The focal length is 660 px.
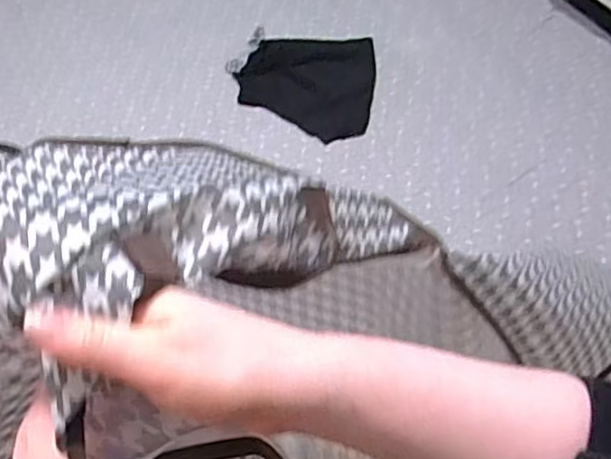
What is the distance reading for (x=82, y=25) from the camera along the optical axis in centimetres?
150.7

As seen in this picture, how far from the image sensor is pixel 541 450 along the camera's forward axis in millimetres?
273

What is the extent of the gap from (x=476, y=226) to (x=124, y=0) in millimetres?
986

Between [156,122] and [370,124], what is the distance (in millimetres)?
438

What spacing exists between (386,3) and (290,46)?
0.286 metres

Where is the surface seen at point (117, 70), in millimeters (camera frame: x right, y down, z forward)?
(-410, -348, 1429)

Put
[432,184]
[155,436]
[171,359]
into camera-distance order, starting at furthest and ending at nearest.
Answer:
[432,184], [155,436], [171,359]

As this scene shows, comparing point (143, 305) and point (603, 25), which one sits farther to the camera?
point (603, 25)

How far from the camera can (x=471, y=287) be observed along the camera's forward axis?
496 mm

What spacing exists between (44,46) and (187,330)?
4.554ft

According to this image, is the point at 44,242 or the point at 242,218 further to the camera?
the point at 242,218

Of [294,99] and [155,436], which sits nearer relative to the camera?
[155,436]

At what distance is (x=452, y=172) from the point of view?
1.247m

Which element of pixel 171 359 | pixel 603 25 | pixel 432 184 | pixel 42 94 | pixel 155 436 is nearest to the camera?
pixel 171 359

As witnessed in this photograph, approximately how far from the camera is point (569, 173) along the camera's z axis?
121.8 centimetres

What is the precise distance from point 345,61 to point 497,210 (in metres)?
0.432

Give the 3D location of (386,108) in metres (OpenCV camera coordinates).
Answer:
(0.164, -0.244, 1.337)

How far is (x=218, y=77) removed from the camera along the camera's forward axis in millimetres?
1415

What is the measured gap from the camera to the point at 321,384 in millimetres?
274

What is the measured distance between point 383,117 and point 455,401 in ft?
3.584

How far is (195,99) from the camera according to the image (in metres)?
1.382

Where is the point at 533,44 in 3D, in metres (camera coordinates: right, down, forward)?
(0.487, -0.394, 1.414)

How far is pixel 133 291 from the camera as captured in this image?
0.914ft
